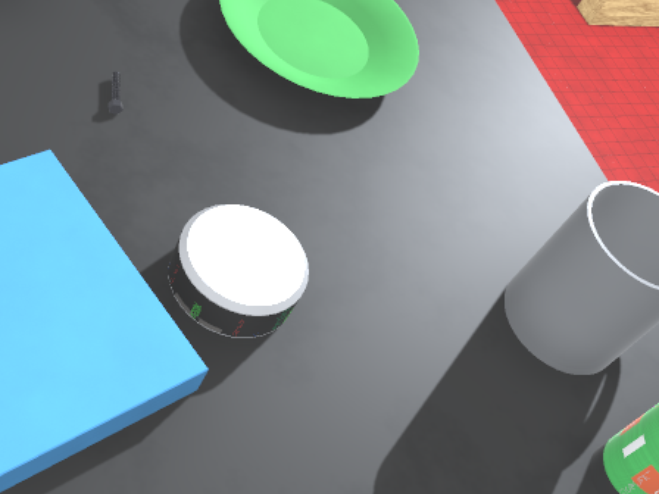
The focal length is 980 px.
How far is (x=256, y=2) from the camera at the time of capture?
809mm

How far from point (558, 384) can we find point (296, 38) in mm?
341

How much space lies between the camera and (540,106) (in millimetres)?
879

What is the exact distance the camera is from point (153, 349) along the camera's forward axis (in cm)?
55.2

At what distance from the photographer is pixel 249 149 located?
2.343ft

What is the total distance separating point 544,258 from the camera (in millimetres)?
680

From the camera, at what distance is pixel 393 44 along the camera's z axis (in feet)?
2.729

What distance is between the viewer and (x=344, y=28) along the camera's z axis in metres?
0.836

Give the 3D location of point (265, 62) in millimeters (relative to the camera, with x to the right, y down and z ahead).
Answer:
(-49, -140, 746)

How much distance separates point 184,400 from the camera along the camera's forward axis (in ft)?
1.870

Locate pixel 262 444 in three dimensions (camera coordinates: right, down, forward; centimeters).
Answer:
(-3.9, 11.6, 57.3)

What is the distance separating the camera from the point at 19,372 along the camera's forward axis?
0.511 meters

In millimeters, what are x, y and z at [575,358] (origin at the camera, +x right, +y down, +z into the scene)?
(167, 76, 686)

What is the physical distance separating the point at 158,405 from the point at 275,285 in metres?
0.105
